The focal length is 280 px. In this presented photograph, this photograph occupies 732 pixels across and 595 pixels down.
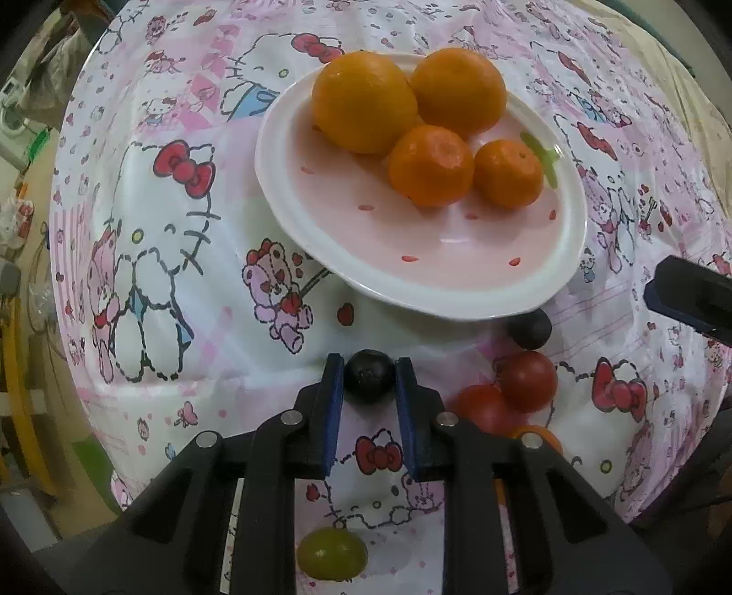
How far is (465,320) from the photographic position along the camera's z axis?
0.104 m

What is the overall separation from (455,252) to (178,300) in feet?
0.451

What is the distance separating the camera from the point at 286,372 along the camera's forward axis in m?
0.119

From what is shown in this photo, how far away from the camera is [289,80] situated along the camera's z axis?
153 mm

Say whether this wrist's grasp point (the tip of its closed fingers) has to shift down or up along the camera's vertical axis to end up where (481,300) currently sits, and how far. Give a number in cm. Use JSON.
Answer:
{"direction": "up", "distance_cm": 3.2}

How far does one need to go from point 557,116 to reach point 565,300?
162 mm

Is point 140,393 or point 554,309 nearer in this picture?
point 140,393

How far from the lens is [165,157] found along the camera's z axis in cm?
11.5

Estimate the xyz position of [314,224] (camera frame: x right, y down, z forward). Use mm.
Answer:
(-23, -30, 117)

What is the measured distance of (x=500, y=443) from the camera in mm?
65

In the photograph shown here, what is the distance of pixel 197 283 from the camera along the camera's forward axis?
112 millimetres

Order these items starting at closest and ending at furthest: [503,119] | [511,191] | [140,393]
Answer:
[140,393] < [511,191] < [503,119]

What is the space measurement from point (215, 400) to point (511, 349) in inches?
5.74

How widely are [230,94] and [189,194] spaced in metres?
0.086

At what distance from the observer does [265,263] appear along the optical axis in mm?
125

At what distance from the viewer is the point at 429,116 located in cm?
14.2

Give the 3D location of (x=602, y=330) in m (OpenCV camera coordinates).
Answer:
(0.154, 0.024, 0.136)

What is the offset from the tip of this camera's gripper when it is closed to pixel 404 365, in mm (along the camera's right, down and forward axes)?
(15, -6, -19)

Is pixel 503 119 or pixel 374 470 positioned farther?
pixel 503 119

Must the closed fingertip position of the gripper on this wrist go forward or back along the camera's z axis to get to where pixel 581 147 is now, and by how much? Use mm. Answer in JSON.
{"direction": "forward", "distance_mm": 26}

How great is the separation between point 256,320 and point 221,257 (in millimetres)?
34

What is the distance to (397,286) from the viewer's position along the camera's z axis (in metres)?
0.111

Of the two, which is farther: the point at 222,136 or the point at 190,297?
the point at 222,136

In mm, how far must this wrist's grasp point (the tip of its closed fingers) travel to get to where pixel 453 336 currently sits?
44

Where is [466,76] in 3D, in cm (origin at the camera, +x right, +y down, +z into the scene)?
(5.7, -12.5, 11.9)

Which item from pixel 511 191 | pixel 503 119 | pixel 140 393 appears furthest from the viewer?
pixel 503 119

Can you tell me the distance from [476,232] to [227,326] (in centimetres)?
13.6
